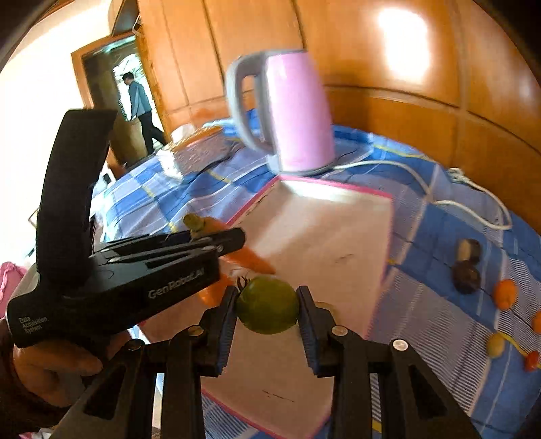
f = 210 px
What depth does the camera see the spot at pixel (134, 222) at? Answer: 0.38 m.
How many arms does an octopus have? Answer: Eight arms
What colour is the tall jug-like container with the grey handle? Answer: The container is pinkish-purple.
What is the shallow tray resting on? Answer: The plaid tablecloth
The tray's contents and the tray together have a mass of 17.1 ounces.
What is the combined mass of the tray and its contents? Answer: 17.1 ounces
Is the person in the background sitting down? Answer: No, they're standing.
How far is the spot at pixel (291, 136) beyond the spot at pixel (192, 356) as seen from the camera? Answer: 0.26 m.
